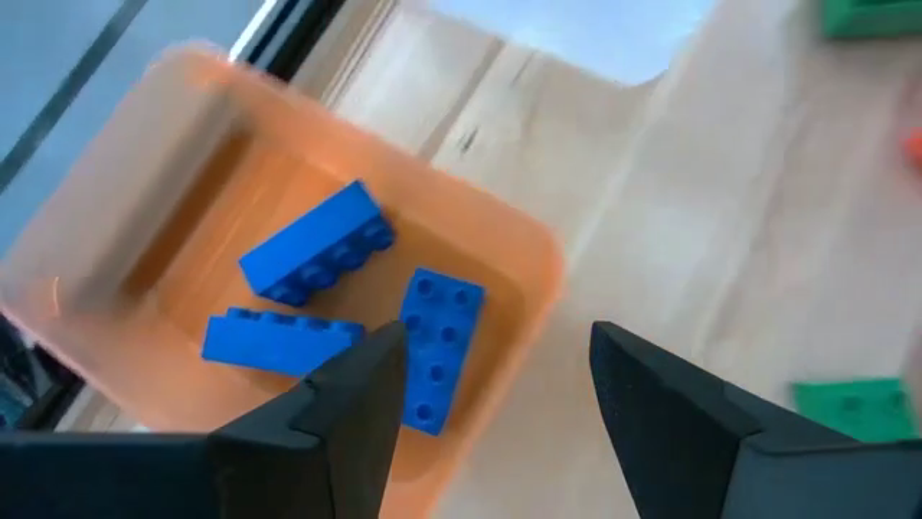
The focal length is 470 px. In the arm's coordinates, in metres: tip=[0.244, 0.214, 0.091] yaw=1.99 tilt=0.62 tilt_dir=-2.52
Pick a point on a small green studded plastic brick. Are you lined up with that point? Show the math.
Small green studded plastic brick: at (862, 408)
Going straight down, the gripper lands at: (521, 365)
Offset right in the image ≈ 0.124 m
Offset up in the image ≈ -0.018 m
Image right, in the arm's axes = (cos(yaw), sin(yaw)) = (cos(1.99), sin(1.99)) = (-0.407, 0.913)
Image up, in the arm's axes = (-sin(yaw), cos(yaw)) = (-0.913, -0.407)
Move = offset right × image right + offset up × image up = 0.124 × (-0.407, 0.913) + (-0.018) × (-0.913, -0.407) = (-0.034, 0.121) m
Target = tip + move = (0.244, 0.214) + (-0.034, 0.121) = (0.210, 0.335) m
Distance to move = √((-0.034)² + 0.121²) = 0.126 m
Lined up (within 0.02 m)? 0.126 ≥ 0.02, so no
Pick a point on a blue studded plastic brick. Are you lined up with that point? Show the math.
Blue studded plastic brick: at (321, 247)
Going straight down, the gripper lands at: (521, 365)
Offset right in the image ≈ -0.080 m
Offset up in the image ≈ 0.048 m
Image right, in the arm's axes = (cos(yaw), sin(yaw)) = (cos(1.99), sin(1.99)) = (-0.407, 0.913)
Image up, in the arm's axes = (-sin(yaw), cos(yaw)) = (-0.913, -0.407)
Move = offset right × image right + offset up × image up = -0.080 × (-0.407, 0.913) + 0.048 × (-0.913, -0.407) = (-0.011, -0.093) m
Target = tip + move = (0.244, 0.214) + (-0.011, -0.093) = (0.233, 0.121) m
Distance to move = √((-0.011)² + (-0.093)²) = 0.094 m
Lined up (within 0.02 m)? 0.094 ≥ 0.02, so no
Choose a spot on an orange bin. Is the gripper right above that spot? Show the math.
Orange bin: at (216, 156)
Going straight down, the gripper lands at: (521, 365)
Offset right in the image ≈ -0.150 m
Offset up in the image ≈ 0.104 m
Image right, in the arm's axes = (cos(yaw), sin(yaw)) = (cos(1.99), sin(1.99)) = (-0.407, 0.913)
Image up, in the arm's axes = (-sin(yaw), cos(yaw)) = (-0.913, -0.407)
Move = offset right × image right + offset up × image up = -0.150 × (-0.407, 0.913) + 0.104 × (-0.913, -0.407) = (-0.034, -0.179) m
Target = tip + move = (0.244, 0.214) + (-0.034, -0.179) = (0.210, 0.035) m
Distance to move = √((-0.034)² + (-0.179)²) = 0.182 m
Lined up (within 0.02 m)? 0.182 ≥ 0.02, so no
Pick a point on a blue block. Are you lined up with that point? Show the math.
Blue block: at (267, 340)
Going straight down, the gripper lands at: (521, 365)
Offset right in the image ≈ -0.101 m
Offset up in the image ≈ 0.009 m
Image right, in the arm's axes = (cos(yaw), sin(yaw)) = (cos(1.99), sin(1.99)) = (-0.407, 0.913)
Image up, in the arm's axes = (-sin(yaw), cos(yaw)) = (-0.913, -0.407)
Move = offset right × image right + offset up × image up = -0.101 × (-0.407, 0.913) + 0.009 × (-0.913, -0.407) = (0.033, -0.096) m
Target = tip + move = (0.244, 0.214) + (0.033, -0.096) = (0.277, 0.118) m
Distance to move = √(0.033² + (-0.096)²) = 0.102 m
Lined up (within 0.02 m)? 0.102 ≥ 0.02, so no
